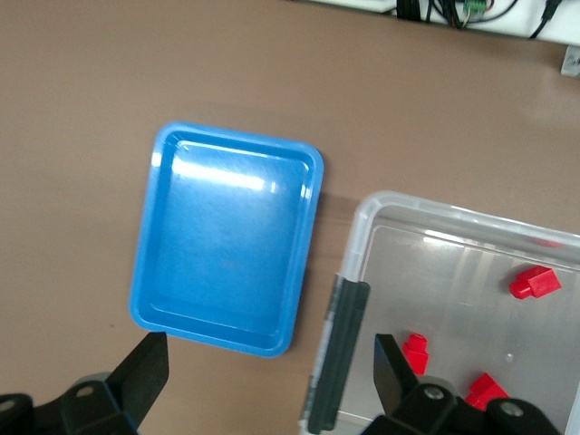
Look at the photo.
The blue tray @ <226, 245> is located 42 cm from the end effector's fingertips.
